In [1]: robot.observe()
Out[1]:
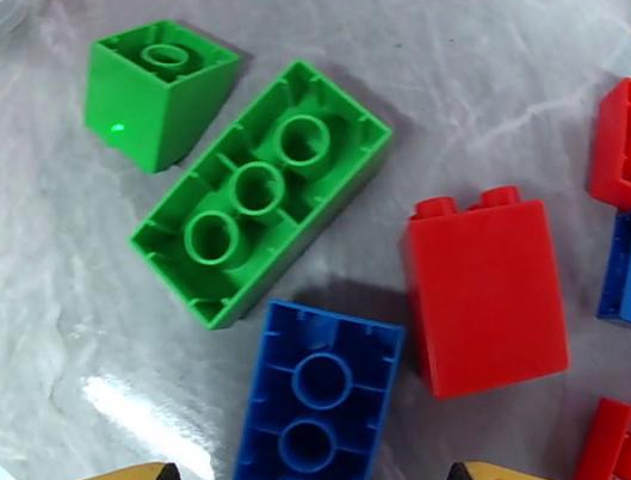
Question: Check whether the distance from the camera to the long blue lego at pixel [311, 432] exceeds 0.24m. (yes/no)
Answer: no

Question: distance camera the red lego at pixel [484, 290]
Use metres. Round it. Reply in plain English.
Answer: The depth is 0.10m.

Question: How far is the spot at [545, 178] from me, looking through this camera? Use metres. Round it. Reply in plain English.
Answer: 0.13m.

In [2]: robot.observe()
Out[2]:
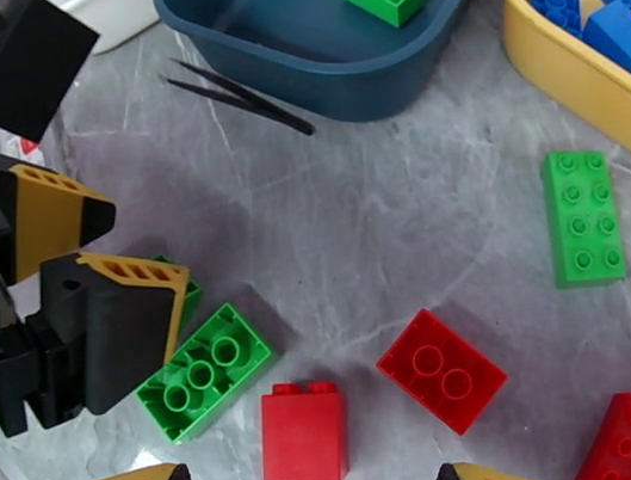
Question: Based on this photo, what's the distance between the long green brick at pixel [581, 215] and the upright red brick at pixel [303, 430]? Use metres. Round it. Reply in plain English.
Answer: Around 0.16m.

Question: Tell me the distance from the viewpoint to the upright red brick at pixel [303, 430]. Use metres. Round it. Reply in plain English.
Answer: Looks like 0.19m.

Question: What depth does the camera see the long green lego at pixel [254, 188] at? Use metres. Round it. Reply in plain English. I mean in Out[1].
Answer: About 0.13m from the camera.

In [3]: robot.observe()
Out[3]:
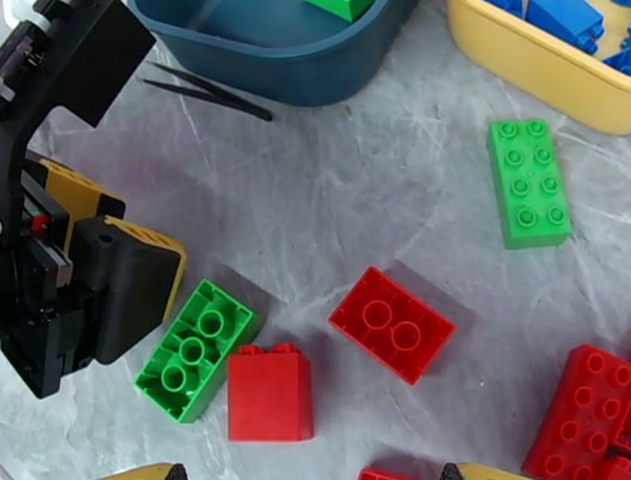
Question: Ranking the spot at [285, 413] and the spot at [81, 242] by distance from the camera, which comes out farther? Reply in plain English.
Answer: It's the spot at [285, 413].

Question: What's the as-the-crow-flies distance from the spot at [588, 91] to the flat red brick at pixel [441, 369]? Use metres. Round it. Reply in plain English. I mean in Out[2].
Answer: About 0.15m.

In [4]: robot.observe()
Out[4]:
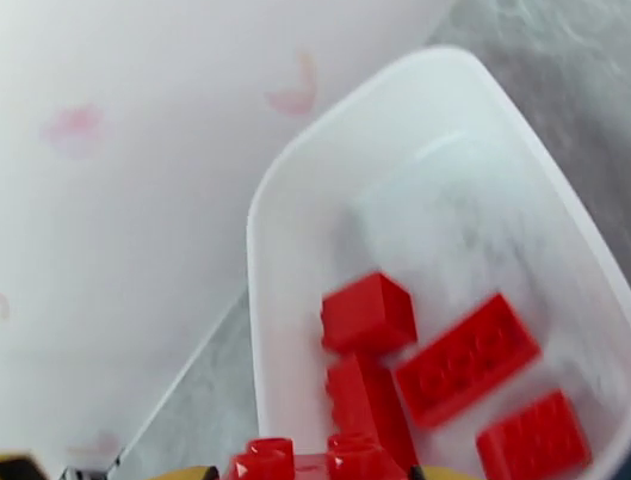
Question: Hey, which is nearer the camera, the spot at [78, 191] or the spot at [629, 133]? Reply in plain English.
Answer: That's the spot at [629, 133].

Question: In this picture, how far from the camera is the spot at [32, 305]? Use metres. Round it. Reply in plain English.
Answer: That's 0.39m.

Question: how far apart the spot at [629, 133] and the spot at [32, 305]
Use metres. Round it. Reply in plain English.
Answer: Around 0.46m.

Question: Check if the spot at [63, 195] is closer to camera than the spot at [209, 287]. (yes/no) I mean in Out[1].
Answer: no

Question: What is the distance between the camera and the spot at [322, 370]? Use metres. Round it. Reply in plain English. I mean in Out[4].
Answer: Roughly 0.26m.

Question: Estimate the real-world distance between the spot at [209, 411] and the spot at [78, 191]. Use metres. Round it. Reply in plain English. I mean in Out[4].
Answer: Roughly 0.20m.

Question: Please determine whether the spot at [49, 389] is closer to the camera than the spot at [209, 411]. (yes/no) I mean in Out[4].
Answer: no

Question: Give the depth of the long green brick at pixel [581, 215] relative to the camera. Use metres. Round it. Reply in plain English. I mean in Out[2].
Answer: Its depth is about 0.21m.

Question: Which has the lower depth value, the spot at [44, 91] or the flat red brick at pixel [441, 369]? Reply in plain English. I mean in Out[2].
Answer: The spot at [44, 91] is closer to the camera.

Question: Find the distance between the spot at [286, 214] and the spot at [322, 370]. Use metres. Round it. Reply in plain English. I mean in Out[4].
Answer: I get 0.10m.

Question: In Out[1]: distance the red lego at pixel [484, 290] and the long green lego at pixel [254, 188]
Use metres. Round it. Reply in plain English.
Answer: I'd say 0.06m.

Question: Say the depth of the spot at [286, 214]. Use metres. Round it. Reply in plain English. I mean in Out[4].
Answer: About 0.32m.

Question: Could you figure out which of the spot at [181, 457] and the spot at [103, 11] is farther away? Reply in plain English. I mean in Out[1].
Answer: The spot at [103, 11] is the farther one.

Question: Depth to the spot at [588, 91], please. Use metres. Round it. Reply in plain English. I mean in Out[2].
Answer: Approximately 0.21m.

